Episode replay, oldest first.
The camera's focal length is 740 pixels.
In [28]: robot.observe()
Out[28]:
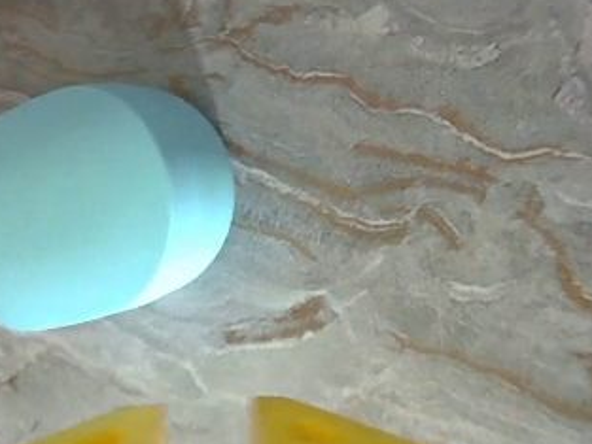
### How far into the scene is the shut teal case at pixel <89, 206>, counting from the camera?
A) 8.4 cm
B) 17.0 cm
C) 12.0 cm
C

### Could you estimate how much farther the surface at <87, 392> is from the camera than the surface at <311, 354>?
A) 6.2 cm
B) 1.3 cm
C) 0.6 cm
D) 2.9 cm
D

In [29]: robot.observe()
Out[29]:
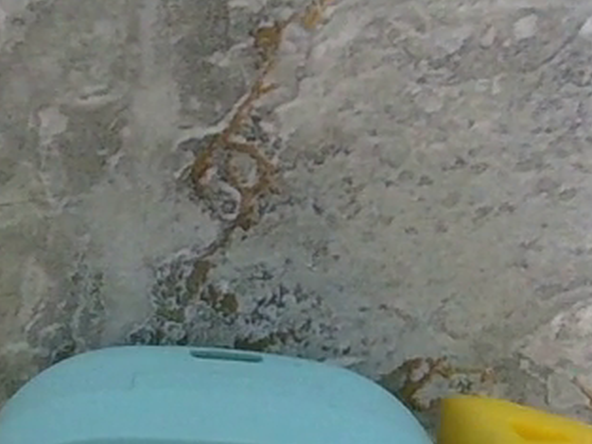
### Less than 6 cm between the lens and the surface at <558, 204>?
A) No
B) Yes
A

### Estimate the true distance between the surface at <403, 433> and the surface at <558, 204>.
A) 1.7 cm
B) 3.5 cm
B

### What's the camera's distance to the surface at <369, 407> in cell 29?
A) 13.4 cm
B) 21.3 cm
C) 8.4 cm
C

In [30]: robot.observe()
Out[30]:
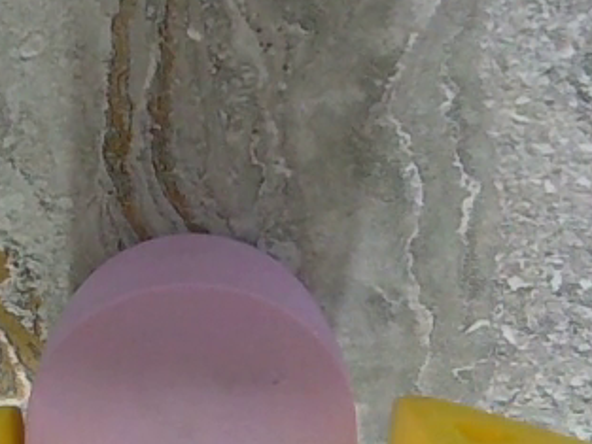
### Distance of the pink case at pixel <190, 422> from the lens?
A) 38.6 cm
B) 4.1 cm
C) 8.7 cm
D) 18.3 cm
C

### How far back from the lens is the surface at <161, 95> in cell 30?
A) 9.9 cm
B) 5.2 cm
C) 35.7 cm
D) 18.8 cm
A

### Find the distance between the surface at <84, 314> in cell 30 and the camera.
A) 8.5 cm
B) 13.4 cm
A

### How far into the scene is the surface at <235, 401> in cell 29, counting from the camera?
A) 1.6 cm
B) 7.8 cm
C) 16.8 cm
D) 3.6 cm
B

